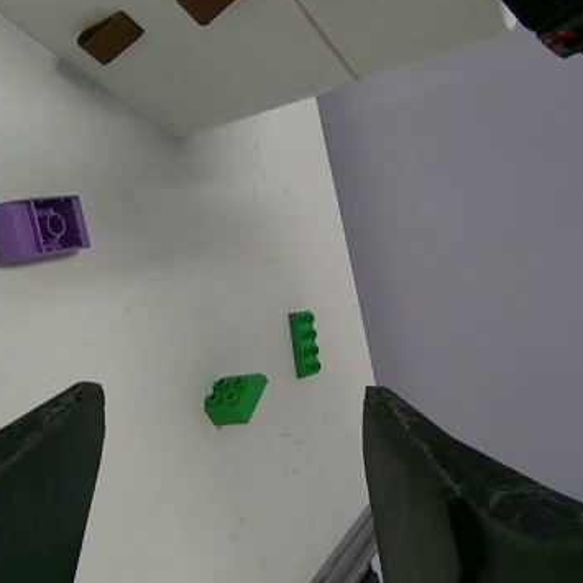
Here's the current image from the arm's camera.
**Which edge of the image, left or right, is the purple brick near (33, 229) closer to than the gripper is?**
Left

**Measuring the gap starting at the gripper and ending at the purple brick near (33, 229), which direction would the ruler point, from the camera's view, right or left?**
Left

